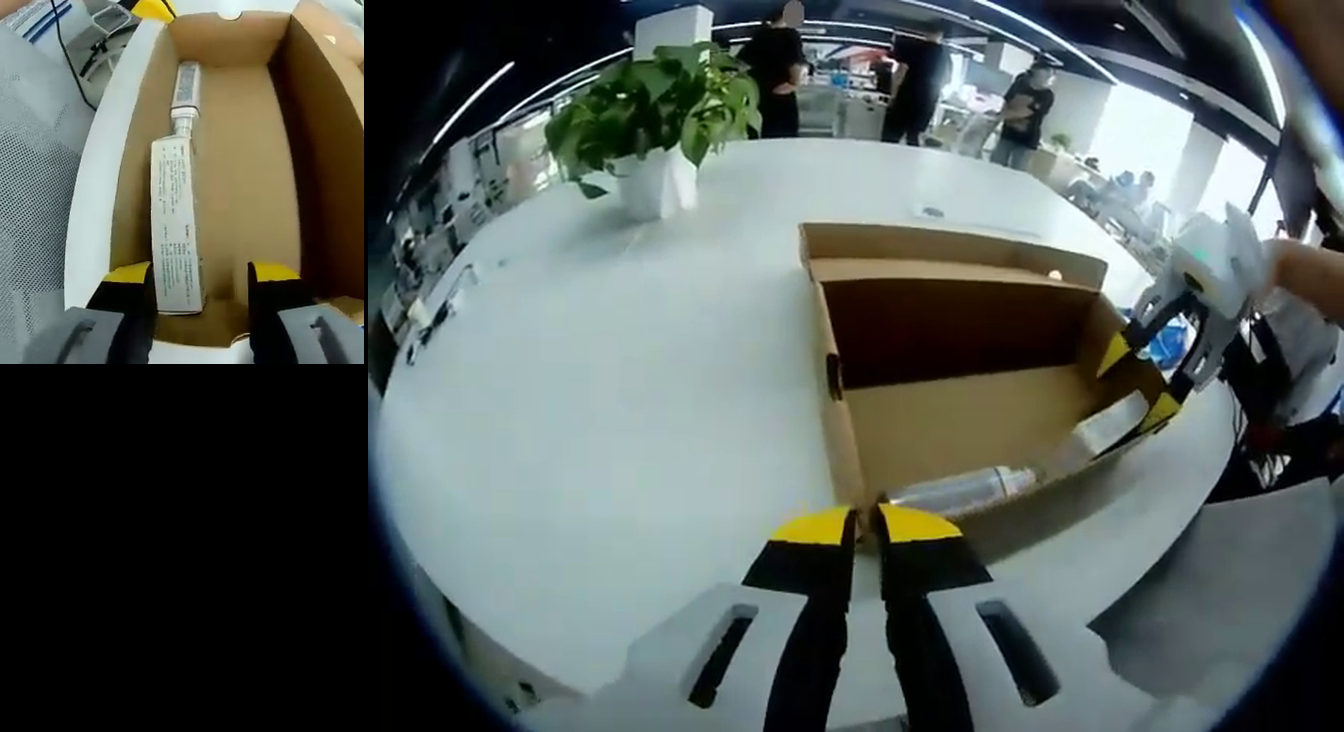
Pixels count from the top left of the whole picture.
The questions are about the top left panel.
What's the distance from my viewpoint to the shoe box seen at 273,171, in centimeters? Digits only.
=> 17.5
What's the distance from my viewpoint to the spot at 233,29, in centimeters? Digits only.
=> 17.9
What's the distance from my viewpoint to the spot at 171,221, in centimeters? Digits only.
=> 11.9
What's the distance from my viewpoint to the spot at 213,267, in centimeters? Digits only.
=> 15.8
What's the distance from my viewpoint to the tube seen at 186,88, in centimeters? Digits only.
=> 19.9
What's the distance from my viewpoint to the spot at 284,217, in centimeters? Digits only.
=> 15.8
